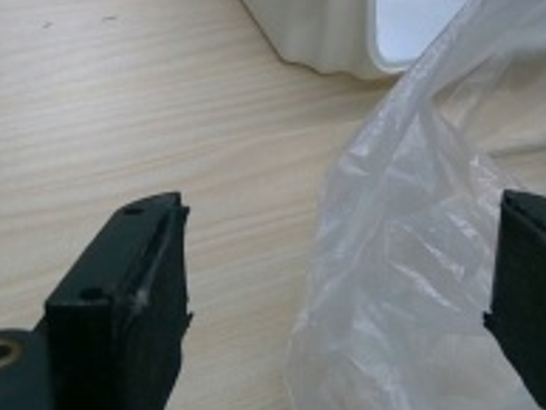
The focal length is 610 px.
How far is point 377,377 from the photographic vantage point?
0.143 m

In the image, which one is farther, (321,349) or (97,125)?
(97,125)

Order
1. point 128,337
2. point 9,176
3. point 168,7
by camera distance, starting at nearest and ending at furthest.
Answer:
1. point 128,337
2. point 9,176
3. point 168,7

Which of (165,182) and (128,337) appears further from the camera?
(165,182)

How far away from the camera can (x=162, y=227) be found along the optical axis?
0.092 meters

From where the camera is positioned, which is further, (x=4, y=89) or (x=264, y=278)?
(x=4, y=89)

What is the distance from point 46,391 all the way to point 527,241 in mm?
68

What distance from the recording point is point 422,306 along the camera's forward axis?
14.7 centimetres

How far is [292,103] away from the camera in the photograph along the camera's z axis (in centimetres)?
30.1

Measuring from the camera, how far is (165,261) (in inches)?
3.50

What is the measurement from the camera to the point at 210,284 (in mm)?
221

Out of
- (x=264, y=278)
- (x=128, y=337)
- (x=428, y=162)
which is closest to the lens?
(x=128, y=337)

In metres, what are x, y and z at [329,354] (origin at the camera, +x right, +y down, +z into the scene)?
(0.014, 0.036, 0.146)

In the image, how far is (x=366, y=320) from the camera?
0.476 ft

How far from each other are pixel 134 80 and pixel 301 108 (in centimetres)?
8.3

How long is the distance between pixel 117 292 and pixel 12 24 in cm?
30.1

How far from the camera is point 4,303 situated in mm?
208

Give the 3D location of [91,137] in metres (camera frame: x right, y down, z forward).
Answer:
(-0.079, -0.030, 0.271)

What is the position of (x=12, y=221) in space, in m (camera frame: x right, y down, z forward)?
(-0.098, 0.006, 0.233)

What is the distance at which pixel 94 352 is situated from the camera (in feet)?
0.233

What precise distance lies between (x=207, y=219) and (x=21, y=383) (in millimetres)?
181
